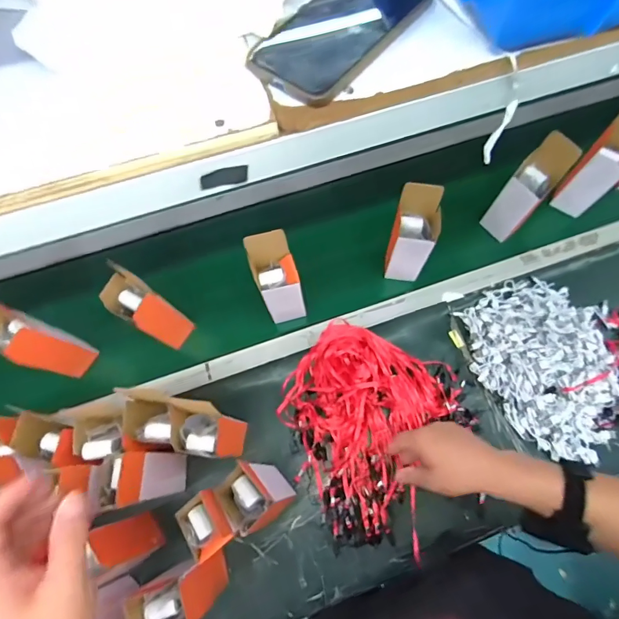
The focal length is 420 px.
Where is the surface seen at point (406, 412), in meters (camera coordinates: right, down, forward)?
(0.168, 0.175, 0.709)

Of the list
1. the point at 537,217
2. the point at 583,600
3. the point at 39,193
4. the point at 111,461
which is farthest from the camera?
the point at 583,600

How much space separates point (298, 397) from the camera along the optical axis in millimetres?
761

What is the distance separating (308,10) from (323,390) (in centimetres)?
57.5

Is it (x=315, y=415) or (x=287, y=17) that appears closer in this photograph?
(x=287, y=17)

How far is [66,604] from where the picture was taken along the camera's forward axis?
30.3 cm

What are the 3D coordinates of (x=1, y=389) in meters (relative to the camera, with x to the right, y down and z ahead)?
(-0.657, 0.171, 0.947)

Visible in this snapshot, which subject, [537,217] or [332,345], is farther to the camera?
[537,217]

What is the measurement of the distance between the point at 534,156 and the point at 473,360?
0.38m

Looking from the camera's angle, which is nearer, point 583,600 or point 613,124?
point 613,124

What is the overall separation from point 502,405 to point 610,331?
0.27 m

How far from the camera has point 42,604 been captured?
0.29 meters

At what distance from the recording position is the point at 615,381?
70.0cm

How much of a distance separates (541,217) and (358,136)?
76.0 centimetres

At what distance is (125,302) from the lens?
0.68m

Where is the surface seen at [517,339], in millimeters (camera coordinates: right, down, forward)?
(382, 55, 742)

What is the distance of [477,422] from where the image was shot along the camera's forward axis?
0.72m

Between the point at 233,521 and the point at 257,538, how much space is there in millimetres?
178

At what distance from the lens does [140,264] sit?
2.649 feet

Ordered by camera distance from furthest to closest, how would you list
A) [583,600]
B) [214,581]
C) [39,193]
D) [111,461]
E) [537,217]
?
1. [583,600]
2. [537,217]
3. [214,581]
4. [111,461]
5. [39,193]

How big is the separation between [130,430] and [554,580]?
1.30 m

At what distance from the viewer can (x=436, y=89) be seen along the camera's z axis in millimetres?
313

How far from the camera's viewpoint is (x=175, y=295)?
34.01 inches
